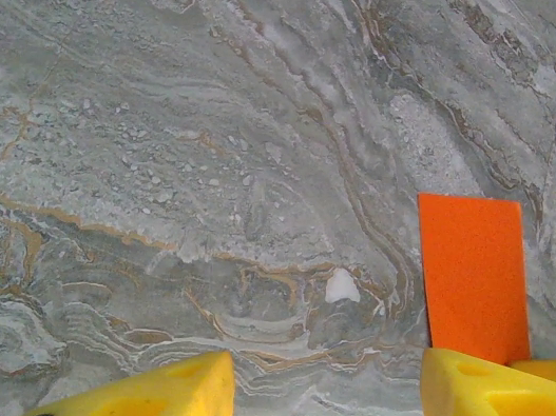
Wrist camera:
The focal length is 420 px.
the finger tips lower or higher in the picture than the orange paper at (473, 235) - Lower.
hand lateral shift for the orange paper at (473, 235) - Right 9.8 cm.
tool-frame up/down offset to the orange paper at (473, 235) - Down 5.7 cm.
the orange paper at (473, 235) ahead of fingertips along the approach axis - 17.4 cm.
